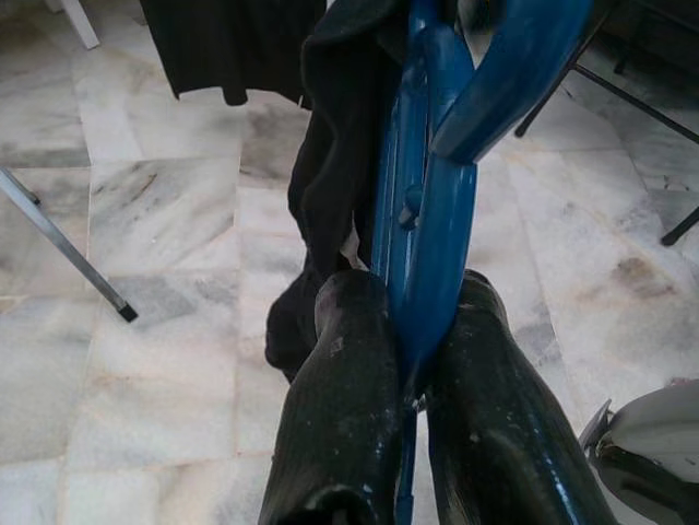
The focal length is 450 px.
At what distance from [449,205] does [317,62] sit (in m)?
0.090

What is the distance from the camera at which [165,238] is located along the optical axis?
916 millimetres

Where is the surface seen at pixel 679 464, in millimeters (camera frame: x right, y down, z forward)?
(235, 145, 323)

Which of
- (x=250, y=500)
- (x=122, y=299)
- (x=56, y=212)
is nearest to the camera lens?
(x=250, y=500)

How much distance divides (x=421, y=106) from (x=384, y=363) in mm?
63

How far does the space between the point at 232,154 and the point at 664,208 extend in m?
1.000

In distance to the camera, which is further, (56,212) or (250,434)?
(56,212)

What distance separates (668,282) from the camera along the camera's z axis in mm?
916

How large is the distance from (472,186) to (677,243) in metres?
1.126

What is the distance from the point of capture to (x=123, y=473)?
27.37 inches

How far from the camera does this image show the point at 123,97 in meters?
1.122

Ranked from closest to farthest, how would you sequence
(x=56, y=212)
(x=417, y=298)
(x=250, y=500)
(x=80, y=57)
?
(x=417, y=298), (x=250, y=500), (x=56, y=212), (x=80, y=57)

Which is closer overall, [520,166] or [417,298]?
[417,298]

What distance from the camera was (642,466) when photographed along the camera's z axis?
35.0 cm

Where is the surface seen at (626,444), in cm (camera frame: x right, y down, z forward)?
(22.2, 14.7, 36.4)

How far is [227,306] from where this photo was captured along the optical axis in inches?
33.26

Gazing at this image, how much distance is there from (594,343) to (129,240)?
0.952 m

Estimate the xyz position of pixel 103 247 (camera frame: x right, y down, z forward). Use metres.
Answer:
(-0.523, -0.036, 0.904)

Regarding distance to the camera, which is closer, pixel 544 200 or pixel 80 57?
pixel 544 200

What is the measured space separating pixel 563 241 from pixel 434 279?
981 millimetres

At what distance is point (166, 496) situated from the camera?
680 millimetres

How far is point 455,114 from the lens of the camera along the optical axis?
0.200 feet

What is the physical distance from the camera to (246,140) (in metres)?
1.056
